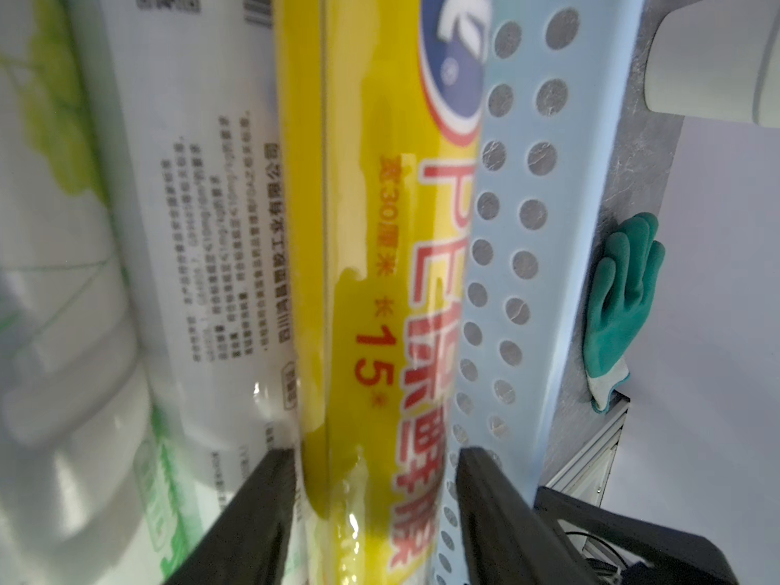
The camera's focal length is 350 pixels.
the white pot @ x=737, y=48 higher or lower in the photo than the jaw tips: higher
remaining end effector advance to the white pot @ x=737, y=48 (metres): 0.192
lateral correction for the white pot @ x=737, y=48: right
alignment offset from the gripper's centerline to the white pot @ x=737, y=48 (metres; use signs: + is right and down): [0.233, -0.105]
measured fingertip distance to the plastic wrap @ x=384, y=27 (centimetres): 9.4
